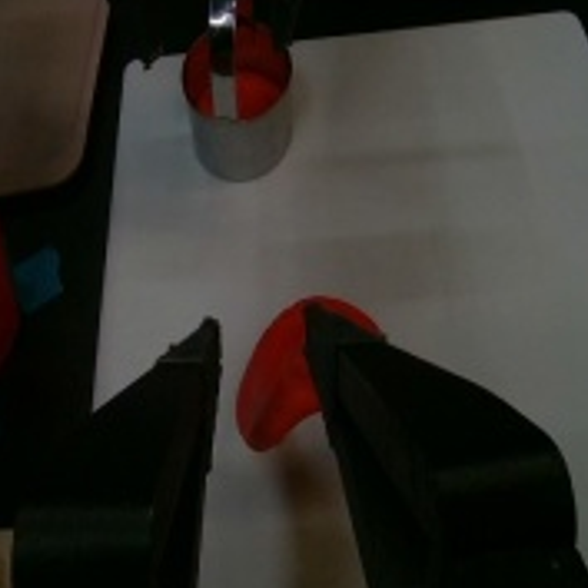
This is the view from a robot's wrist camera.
The white cutting board at pixel x=460, y=194 — depth? Tell me briefly.
=> About 0.269 m from the camera.
Range to point x=310, y=217? Tell me briefly.
=> About 0.265 m.
how far the white cutting board at pixel x=460, y=194 from point x=310, y=217
Tell me briefly.
=> Estimated: 0.077 m.
Point x=340, y=68 closer than point x=476, y=227? (Y/N)
=> N
Distance of point x=270, y=267 from the lens? Tell me briefly.
=> 0.254 m from the camera.
